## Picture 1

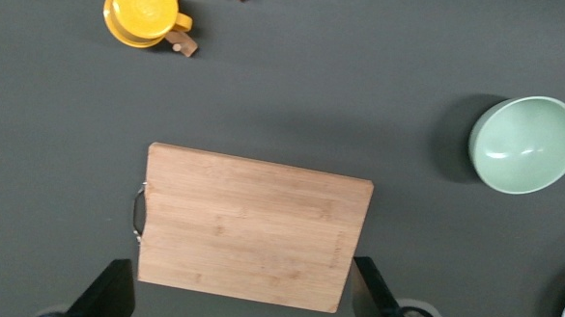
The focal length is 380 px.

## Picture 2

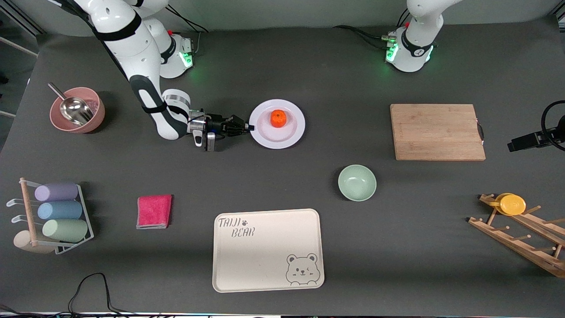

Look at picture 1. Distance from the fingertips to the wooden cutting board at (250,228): 16 inches.
